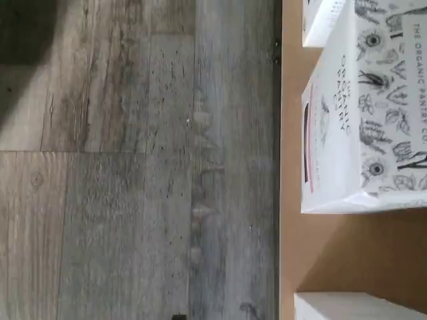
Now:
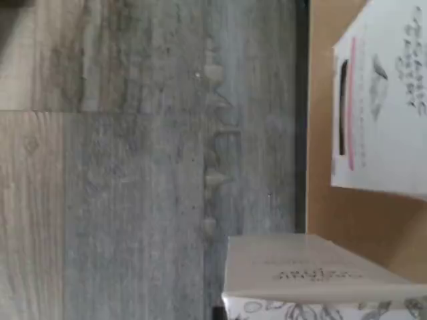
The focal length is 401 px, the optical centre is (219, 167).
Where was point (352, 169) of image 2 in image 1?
[312, 192]
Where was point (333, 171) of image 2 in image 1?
[302, 199]
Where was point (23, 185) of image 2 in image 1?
[27, 217]
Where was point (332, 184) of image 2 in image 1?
[301, 211]
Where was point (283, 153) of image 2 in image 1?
[262, 189]
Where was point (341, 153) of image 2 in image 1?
[305, 181]
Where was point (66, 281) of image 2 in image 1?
[60, 308]
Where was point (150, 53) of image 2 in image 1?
[147, 102]
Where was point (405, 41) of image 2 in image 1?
[338, 82]
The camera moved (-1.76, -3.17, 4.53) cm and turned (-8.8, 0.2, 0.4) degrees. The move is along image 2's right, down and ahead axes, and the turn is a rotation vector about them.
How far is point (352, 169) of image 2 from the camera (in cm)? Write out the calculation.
In image 1: (312, 192)
Lens distortion: small
Corrected for the turn = (312, 192) rotated by (8.8, -0.2, -0.4) degrees = (311, 130)
Parallax in x = 311 - 352 = -41 px
Pixels from centre = 311 - 219 = 92 px
Depth = (focal length * move right - pixels from centre * move ahead) / parallax = (401 * (-1.76) - 92 * 4.53) / (-41) = (-705.76 - 416.76) / (-41) = -1122.52 / (-41) = 27.4 cm
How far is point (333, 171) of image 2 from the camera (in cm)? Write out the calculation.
In image 1: (302, 199)
Lens distortion: small
Corrected for the turn = (302, 199) rotated by (8.8, -0.2, -0.4) degrees = (301, 137)
Parallax in y = 137 - 171 = -34 px
Pixels from centre = 137 - 167 = -30 px
Depth = (focal length * move down - pixels from centre * move ahead) / parallax = (401 * (-3.17) - (-30) * 4.53) / (-34) = (-1271.17 - (-135.9)) / (-34) = -1135.27 / (-34) = 33.4 cm
